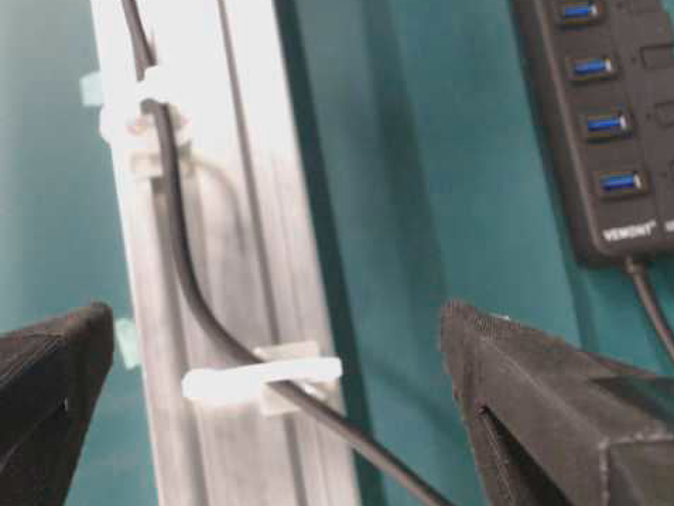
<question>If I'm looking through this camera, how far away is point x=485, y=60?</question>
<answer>Maybe 0.34 meters.</answer>
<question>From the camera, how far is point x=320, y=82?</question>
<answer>0.33 meters, roughly.</answer>
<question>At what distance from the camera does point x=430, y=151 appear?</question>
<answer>Roughly 0.33 meters from the viewpoint.</answer>
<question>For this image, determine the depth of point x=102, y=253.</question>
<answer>It's roughly 0.31 meters from the lens.</answer>
